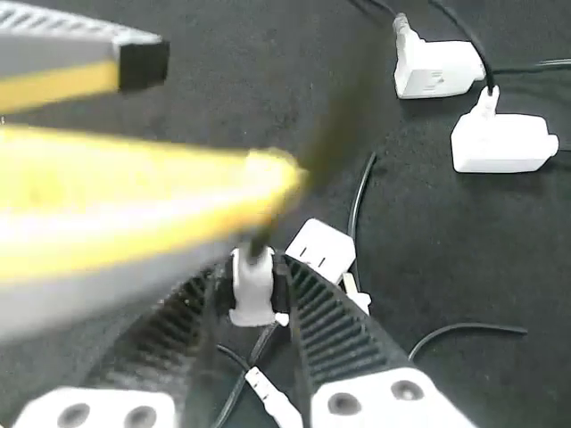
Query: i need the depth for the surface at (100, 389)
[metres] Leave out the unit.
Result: 0.076
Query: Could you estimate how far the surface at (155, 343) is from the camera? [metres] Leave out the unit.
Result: 0.090
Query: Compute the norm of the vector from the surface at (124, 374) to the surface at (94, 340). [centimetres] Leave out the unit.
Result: 16.0
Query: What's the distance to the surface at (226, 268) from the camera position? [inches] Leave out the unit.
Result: 4.7
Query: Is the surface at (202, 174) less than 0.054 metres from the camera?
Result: No
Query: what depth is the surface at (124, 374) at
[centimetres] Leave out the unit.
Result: 8.1
